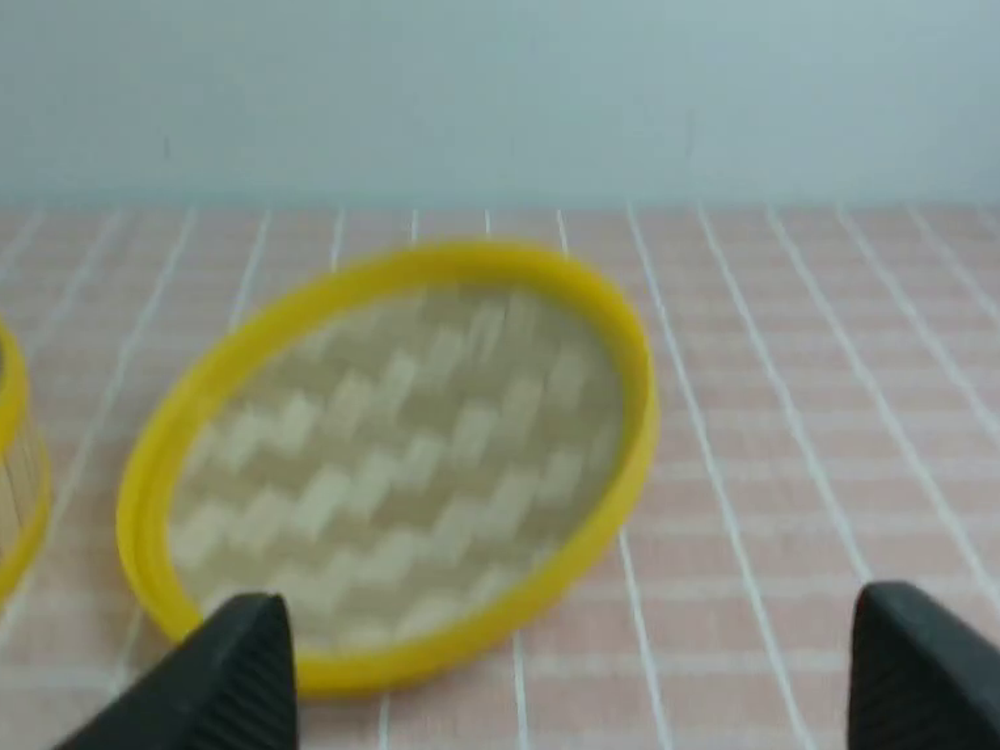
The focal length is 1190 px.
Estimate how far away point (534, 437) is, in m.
0.474
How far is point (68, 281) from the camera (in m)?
0.683
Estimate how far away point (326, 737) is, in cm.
40.2
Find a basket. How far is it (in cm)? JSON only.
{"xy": [388, 468], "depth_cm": 49.6}
